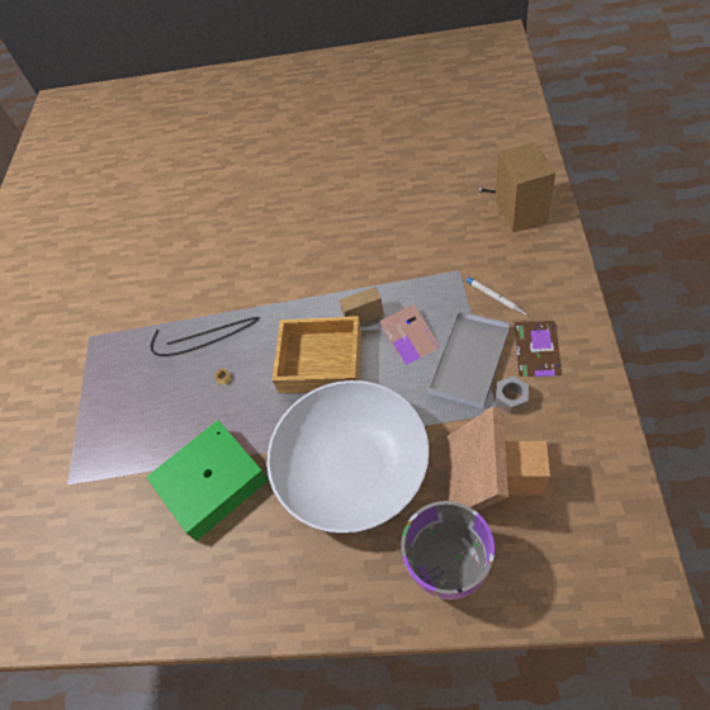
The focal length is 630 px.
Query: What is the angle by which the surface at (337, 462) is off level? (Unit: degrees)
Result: 0°.
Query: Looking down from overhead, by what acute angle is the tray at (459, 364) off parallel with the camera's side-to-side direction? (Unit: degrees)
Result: 68°.
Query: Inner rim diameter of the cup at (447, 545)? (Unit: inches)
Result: 3.4 inches.
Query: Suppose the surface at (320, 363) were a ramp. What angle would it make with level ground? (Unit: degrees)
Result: 0°.
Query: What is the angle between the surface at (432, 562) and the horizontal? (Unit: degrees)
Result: 0°.
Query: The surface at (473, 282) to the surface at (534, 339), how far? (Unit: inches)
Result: 4.8 inches.
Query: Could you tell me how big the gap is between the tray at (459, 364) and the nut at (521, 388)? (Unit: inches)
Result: 0.3 inches.
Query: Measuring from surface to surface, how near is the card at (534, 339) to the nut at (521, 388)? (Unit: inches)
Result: 0.6 inches.
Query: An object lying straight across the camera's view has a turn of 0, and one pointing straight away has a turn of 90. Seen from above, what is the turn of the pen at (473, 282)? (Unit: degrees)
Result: 44°.
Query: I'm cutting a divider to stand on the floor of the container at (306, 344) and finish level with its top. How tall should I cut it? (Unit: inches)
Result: 1.2 inches.
